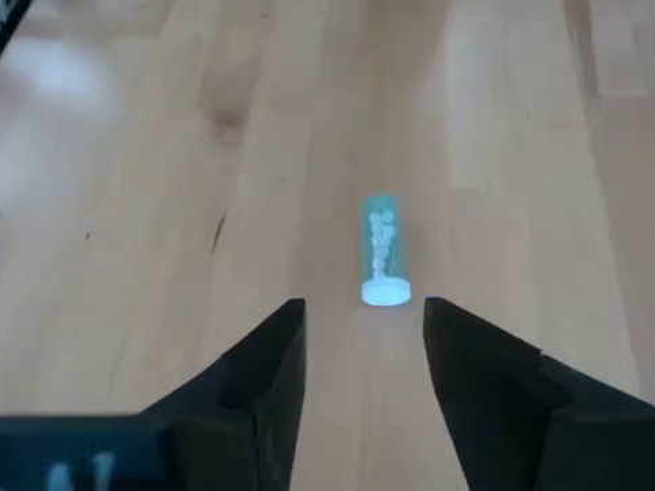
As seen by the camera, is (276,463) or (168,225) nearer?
(276,463)

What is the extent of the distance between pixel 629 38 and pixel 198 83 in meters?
0.33

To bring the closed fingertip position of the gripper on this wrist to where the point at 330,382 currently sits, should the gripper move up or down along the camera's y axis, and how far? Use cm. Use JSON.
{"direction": "down", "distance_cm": 5.5}

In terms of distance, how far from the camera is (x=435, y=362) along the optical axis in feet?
0.32

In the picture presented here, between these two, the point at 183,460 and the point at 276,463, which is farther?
the point at 276,463

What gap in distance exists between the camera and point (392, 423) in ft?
0.73

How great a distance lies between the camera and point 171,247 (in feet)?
0.91

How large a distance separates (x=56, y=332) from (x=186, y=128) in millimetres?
161

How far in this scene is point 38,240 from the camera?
0.934ft

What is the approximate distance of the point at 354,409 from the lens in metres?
0.23

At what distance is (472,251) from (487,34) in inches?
7.47

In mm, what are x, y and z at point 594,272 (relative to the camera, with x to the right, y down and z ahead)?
(153, 15, 252)

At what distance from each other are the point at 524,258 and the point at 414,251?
6.4 centimetres

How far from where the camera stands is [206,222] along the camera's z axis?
28.2 cm

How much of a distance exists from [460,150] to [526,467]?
0.847 ft

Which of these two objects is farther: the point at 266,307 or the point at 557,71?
the point at 557,71

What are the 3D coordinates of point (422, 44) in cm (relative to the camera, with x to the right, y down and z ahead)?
(7.4, -15.7, 34.1)

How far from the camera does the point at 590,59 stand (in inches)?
12.72

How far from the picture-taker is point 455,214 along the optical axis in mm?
274

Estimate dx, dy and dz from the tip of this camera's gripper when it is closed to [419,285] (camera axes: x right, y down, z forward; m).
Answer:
(0.044, 0.005, 0.146)

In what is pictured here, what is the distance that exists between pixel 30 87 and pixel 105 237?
17.1 centimetres

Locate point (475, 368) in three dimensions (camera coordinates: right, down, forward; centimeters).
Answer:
(2.6, 2.2, 7.7)

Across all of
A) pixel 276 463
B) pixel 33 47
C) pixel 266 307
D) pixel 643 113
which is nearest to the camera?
pixel 276 463

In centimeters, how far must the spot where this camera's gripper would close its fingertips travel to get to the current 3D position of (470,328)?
3.1

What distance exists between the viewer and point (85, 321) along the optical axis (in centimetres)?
25.8

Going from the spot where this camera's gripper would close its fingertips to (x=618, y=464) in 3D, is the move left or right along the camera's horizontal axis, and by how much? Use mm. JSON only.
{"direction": "right", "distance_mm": 21}

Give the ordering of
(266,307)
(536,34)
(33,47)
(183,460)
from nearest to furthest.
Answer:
(183,460)
(266,307)
(536,34)
(33,47)
